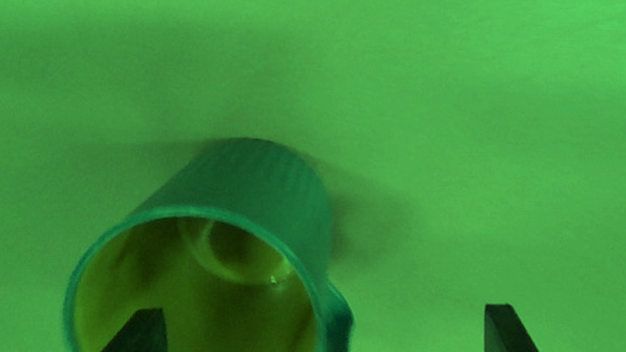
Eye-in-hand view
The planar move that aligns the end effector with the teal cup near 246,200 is 3 cm to the left and 3 cm up.
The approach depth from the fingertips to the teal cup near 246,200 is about 2 cm.
